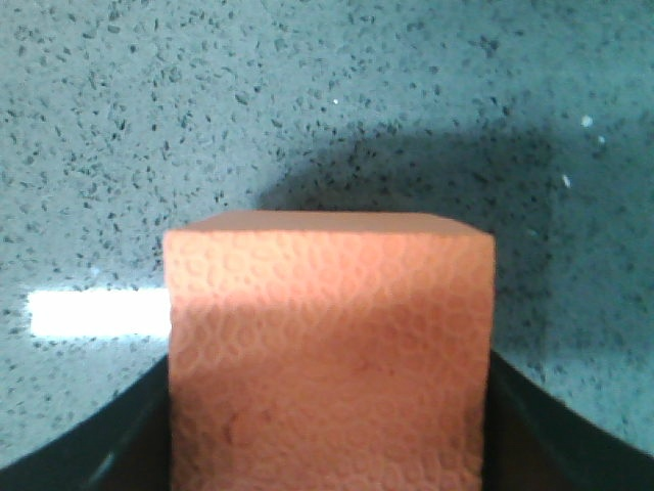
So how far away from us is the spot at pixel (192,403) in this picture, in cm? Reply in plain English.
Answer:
Relative to the camera, the spot at pixel (192,403) sits at a depth of 9.2cm.
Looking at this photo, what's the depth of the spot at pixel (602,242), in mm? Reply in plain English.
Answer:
In this image, the depth of the spot at pixel (602,242) is roughly 158mm.
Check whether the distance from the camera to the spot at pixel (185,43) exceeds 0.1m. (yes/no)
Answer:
Yes
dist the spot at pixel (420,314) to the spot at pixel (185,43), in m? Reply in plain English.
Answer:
The spot at pixel (420,314) and the spot at pixel (185,43) are 0.116m apart.
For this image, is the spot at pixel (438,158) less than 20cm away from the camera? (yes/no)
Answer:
Yes
